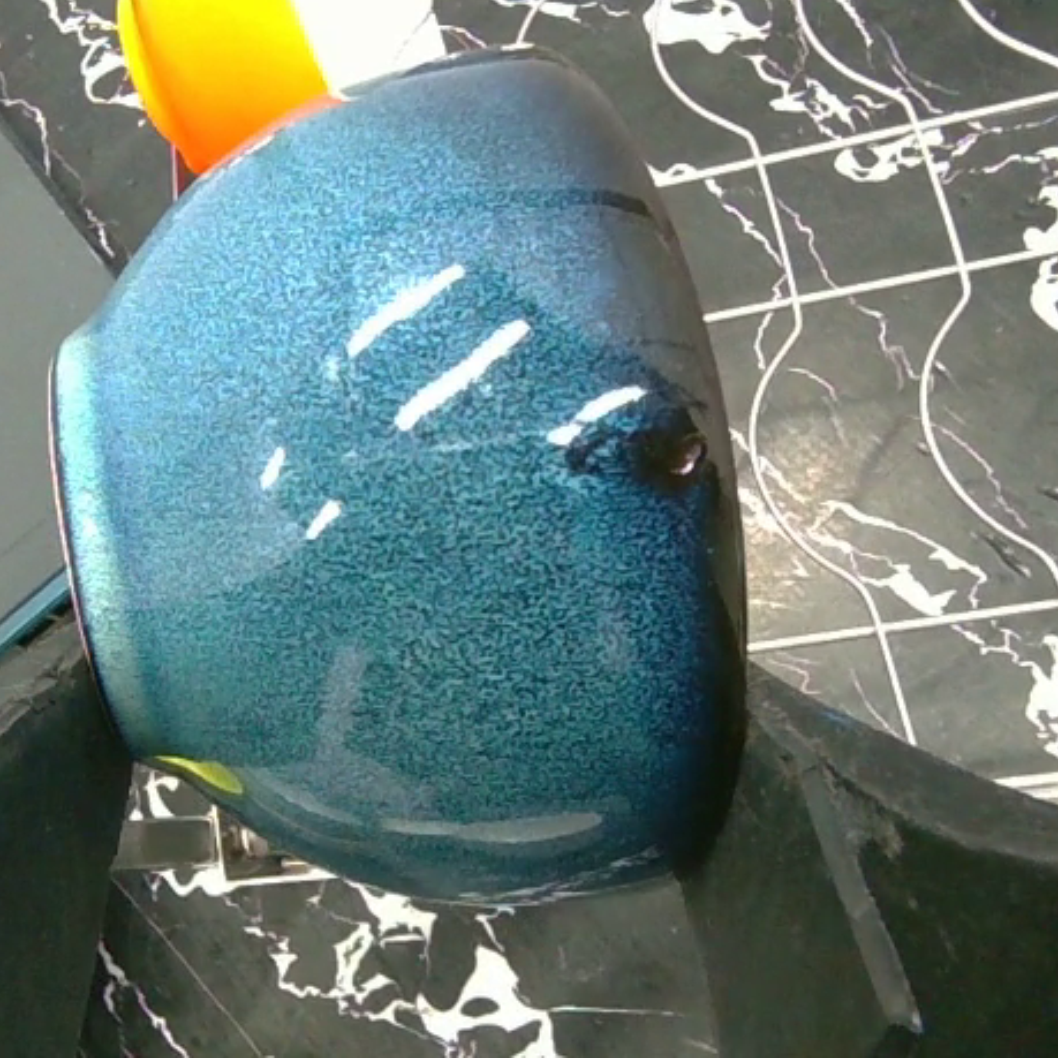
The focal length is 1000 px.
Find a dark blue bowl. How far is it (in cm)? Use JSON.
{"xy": [395, 446], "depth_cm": 9.3}
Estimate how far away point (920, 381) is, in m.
0.277
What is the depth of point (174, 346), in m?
0.103
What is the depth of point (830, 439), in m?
0.278
